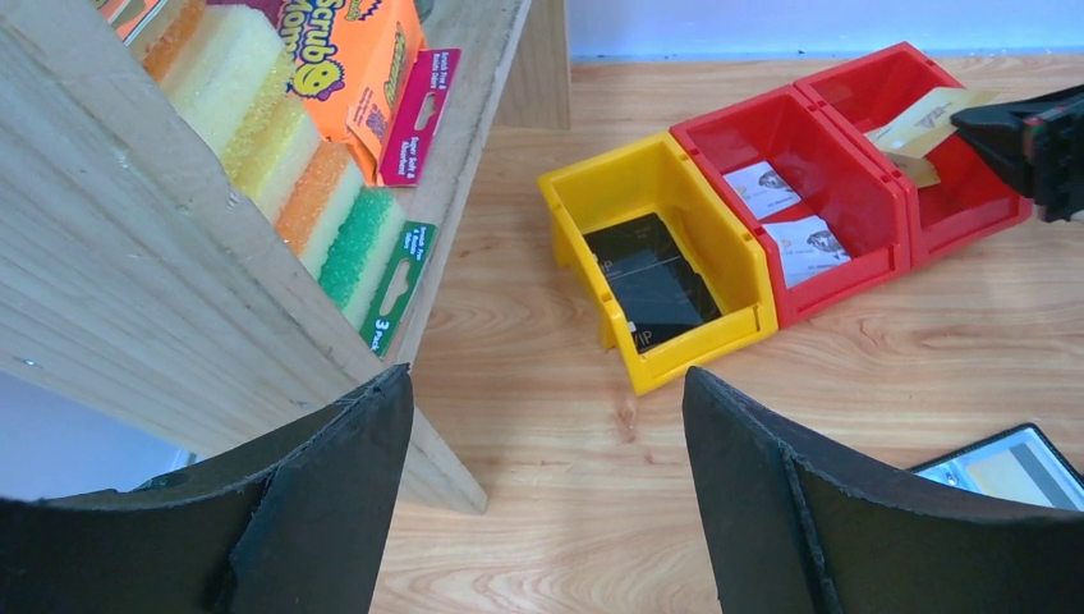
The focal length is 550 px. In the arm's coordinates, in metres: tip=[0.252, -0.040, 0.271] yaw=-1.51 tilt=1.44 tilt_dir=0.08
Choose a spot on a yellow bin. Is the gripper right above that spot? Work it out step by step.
Yellow bin: pixel (642, 179)
Going straight down, the gripper lands at: (581, 542)
Error right in the image ≈ 0.059 m
Error up in the image ≈ 0.281 m
Image right, in the arm's axes = (cos(yaw), sin(yaw)) = (cos(-1.51), sin(-1.51)) = (0.061, -0.998)
Image up, in the arm's axes = (-sin(yaw), cos(yaw)) = (0.998, 0.061)
Move = error right × image right + error up × image up = 0.059 × (0.061, -0.998) + 0.281 × (0.998, 0.061) = (0.284, -0.042) m
New position = tip + move = (0.252, -0.040) + (0.284, -0.042) = (0.536, -0.082) m
Distance to move = √(0.284² + (-0.042)²) = 0.287 m
Lined up (within 0.02 m)? 0.287 ≥ 0.02, so no
